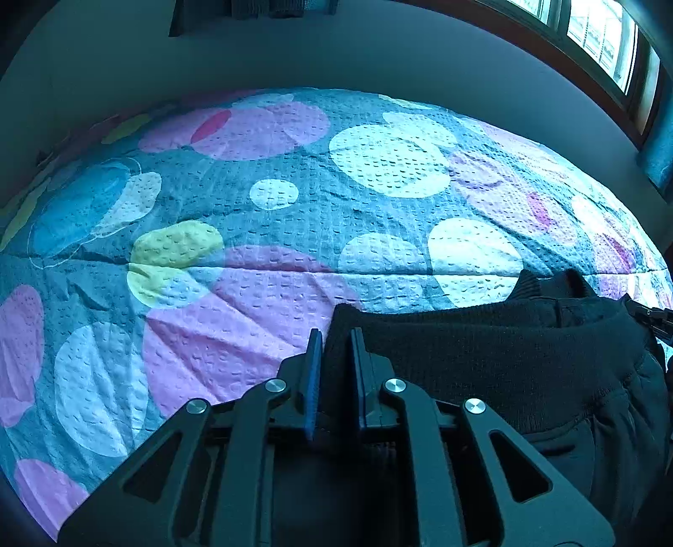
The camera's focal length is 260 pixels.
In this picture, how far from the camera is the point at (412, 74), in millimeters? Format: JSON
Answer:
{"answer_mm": 405}
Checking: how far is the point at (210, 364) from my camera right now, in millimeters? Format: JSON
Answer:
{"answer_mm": 113}
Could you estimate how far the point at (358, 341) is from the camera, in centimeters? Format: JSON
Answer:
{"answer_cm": 10.3}
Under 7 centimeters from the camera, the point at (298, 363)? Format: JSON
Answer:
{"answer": false}
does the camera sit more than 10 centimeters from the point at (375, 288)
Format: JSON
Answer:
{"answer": true}
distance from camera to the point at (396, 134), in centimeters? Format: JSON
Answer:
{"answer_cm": 25.2}
